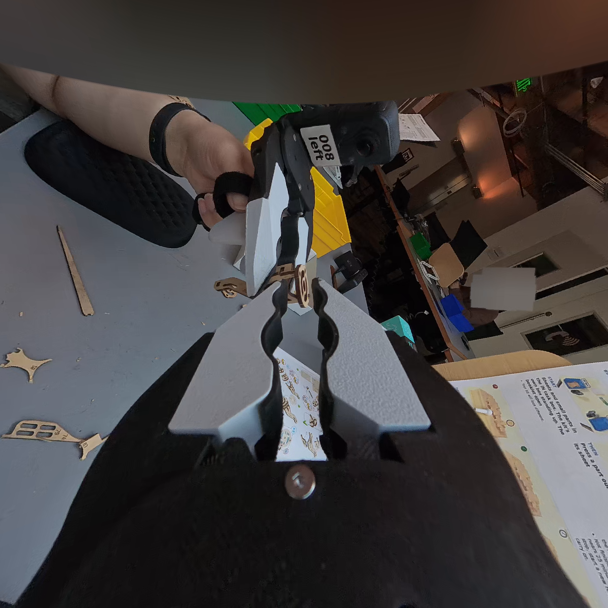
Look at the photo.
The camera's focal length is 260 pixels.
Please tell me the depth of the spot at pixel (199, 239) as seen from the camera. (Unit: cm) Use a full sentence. From the lens, the spot at pixel (199, 239) is about 41 centimeters away.
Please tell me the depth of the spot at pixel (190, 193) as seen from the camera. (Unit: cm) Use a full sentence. From the lens, the spot at pixel (190, 193) is about 44 centimeters away.
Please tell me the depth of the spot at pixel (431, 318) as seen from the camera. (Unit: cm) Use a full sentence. From the lens, the spot at pixel (431, 318) is about 182 centimeters away.
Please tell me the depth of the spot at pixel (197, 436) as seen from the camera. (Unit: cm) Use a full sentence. From the lens, the spot at pixel (197, 436) is about 6 centimeters away.
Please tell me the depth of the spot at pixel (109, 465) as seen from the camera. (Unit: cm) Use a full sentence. From the lens, the spot at pixel (109, 465) is about 6 centimeters away.
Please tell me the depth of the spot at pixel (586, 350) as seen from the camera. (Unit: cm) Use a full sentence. From the lens, the spot at pixel (586, 350) is about 334 centimeters away.
